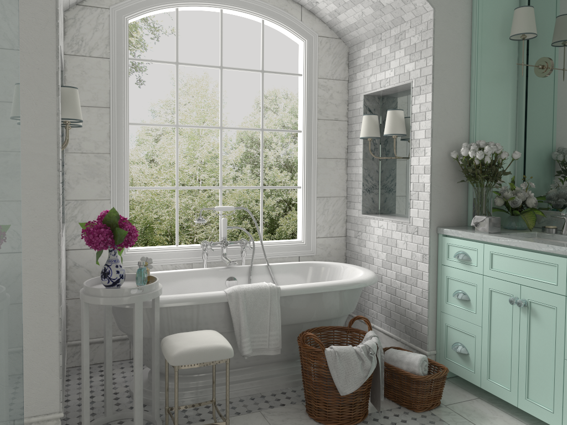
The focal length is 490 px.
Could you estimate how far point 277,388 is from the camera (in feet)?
11.4

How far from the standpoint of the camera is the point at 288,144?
10.0m

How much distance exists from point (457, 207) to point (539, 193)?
608mm

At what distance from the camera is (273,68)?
983cm

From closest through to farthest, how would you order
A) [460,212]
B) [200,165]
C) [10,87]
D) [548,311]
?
[10,87] → [548,311] → [460,212] → [200,165]

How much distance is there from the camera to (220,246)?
161 inches

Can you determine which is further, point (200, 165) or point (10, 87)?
point (200, 165)

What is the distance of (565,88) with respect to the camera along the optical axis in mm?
3485

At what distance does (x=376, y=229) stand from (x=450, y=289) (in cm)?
92

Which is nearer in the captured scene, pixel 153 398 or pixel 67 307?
pixel 153 398

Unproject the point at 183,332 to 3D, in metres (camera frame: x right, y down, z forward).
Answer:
(-0.64, 0.90, 3.15)

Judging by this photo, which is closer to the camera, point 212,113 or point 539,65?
point 539,65

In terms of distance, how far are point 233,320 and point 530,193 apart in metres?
2.27

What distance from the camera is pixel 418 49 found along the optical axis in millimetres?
3735

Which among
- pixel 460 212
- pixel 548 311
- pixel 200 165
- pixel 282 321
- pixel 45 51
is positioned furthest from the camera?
pixel 200 165

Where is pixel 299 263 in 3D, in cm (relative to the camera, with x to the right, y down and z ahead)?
(14, 62, 426)

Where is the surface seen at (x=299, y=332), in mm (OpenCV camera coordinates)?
(113, 1007, 3517)

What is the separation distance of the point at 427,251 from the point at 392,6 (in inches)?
75.3

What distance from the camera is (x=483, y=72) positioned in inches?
146

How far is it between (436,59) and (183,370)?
2826mm

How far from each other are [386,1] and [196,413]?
3.27m

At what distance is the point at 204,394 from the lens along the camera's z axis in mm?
3286

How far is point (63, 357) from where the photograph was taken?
2.95 meters
